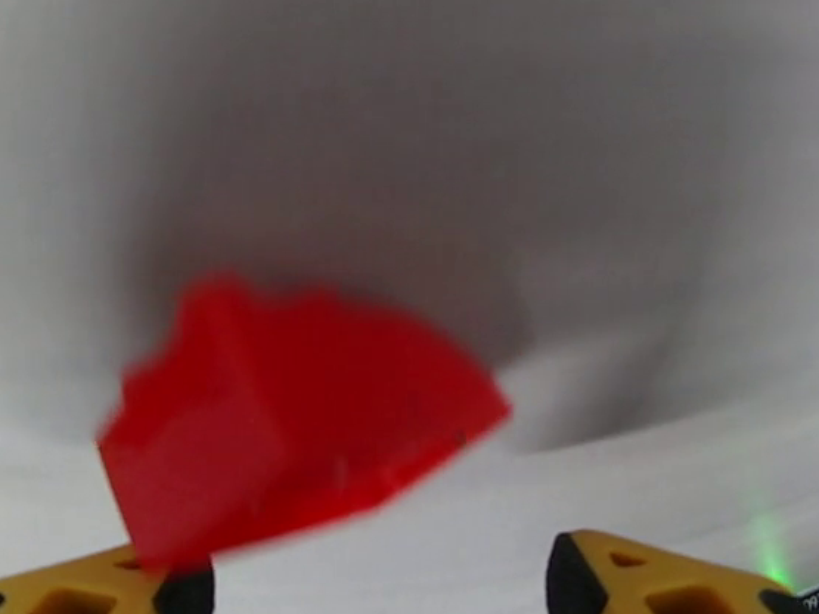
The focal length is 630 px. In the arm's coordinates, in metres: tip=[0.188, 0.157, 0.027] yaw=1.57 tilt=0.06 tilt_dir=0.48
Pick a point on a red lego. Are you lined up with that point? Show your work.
Red lego: pixel (291, 425)
Spot straight below the gripper: (399, 476)
Error right in the picture ≈ -0.011 m
Error up in the picture ≈ 0.046 m
Picture right, in the arm's axes = (cos(yaw), sin(yaw)) = (cos(1.57), sin(1.57)) = (0.001, 1.000)
Picture up, in the arm's axes = (-sin(yaw), cos(yaw)) = (-1.000, 0.001)
Move = error right × picture right + error up × picture up = -0.011 × (0.001, 1.000) + 0.046 × (-1.000, 0.001) = (-0.046, -0.011) m
Target = tip + move = (0.188, 0.157) + (-0.046, -0.011) = (0.142, 0.146) m
Distance to move = √((-0.046)² + (-0.011)²) = 0.047 m
Lined up (within 0.02 m)? 0.047 ≥ 0.02, so no
